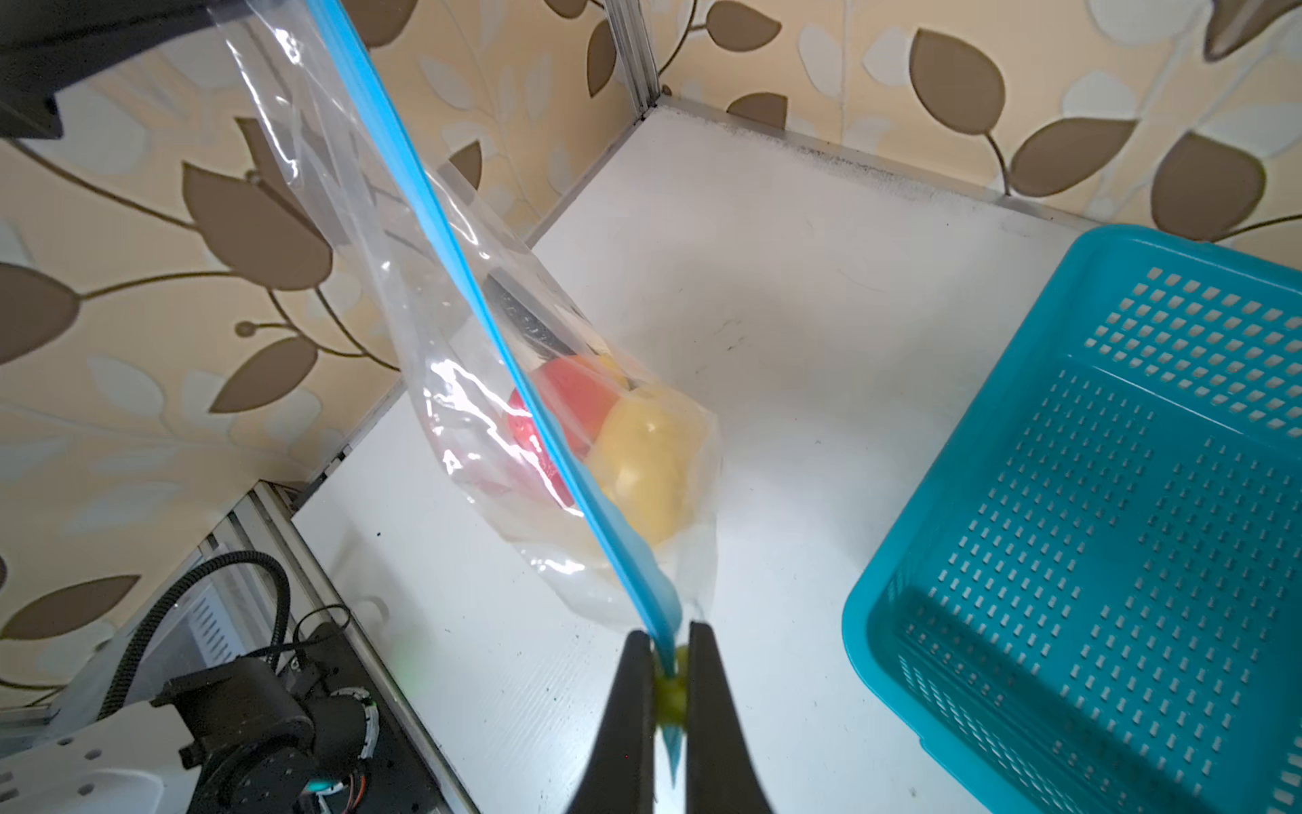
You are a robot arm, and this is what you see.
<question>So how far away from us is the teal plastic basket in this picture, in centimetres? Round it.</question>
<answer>The teal plastic basket sits about 33 centimeters away.</answer>
